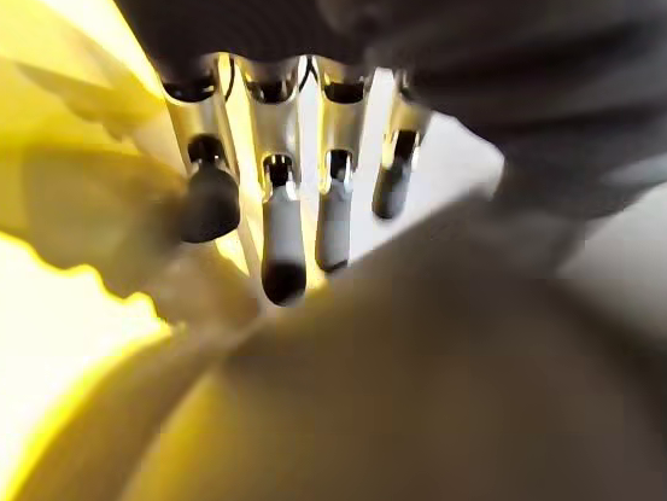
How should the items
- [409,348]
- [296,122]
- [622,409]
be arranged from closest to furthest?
[622,409]
[409,348]
[296,122]

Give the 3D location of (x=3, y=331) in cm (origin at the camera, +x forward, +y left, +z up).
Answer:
(7.7, 7.2, -1.8)

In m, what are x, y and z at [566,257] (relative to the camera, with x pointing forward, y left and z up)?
(0.095, -0.060, -0.002)

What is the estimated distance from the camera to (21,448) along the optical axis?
0.238ft

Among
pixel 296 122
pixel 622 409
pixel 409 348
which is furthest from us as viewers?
pixel 296 122

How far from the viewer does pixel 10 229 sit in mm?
85

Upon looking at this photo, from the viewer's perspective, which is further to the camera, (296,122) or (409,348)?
(296,122)

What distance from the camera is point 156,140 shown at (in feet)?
0.430

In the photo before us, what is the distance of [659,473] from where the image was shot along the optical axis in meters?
0.061

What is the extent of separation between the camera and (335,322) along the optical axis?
4.07 inches

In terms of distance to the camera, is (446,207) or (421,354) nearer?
(421,354)

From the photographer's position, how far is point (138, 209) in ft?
0.386

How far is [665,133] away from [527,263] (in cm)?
4.4

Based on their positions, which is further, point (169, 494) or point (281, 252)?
point (281, 252)

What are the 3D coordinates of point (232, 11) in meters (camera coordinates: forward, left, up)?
(0.064, 0.017, 0.040)

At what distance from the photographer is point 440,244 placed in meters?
0.109

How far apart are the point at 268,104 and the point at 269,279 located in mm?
57

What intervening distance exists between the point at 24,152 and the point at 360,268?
0.299 ft

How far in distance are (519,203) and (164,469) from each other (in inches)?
4.39

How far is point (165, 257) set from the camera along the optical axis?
120mm

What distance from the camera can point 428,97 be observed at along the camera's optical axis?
0.068m

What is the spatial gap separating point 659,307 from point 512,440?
0.185 ft

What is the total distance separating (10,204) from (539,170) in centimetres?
12.4
